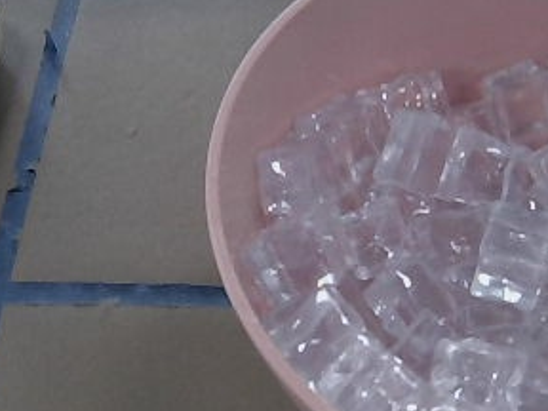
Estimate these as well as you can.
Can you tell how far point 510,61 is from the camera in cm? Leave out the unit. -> 31.5
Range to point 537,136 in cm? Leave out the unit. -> 30.5
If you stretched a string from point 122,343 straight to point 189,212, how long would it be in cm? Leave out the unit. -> 6.2
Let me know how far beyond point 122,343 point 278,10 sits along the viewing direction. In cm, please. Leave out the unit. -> 10.2
